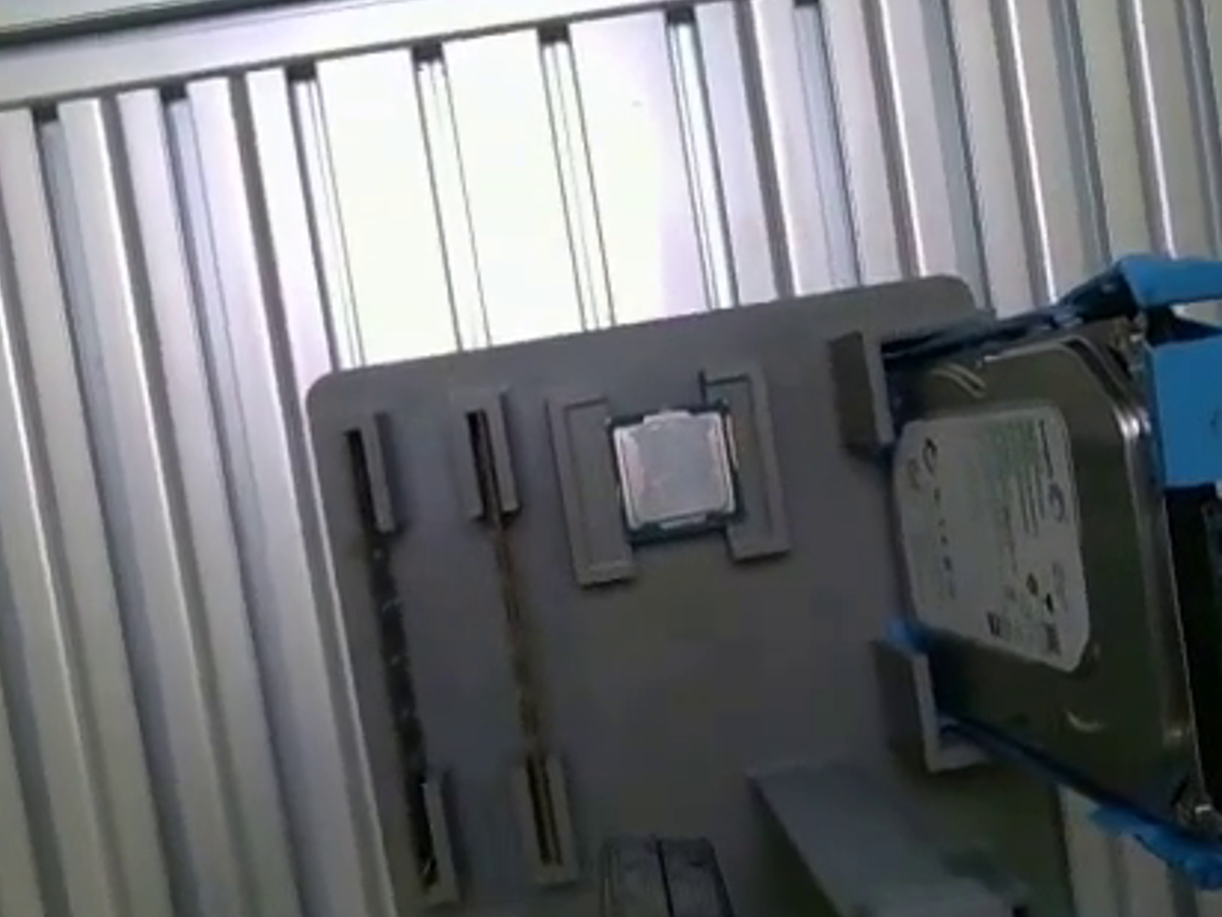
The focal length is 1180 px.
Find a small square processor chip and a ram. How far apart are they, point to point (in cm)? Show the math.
Small square processor chip: at (668, 470), depth ≈ 34.7 cm
Ram: at (517, 633), depth ≈ 35.9 cm
Gap in the image plane ≈ 6.7 cm
Depth gap = 35.9 − 34.7 = 1.2 cm
Total distance = √(gap in the image plane² + depth gap²) = √(6.7² + 1.2²) = 6.8 cm
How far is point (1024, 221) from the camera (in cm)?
36.7
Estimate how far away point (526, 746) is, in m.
0.352
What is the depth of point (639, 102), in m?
0.360
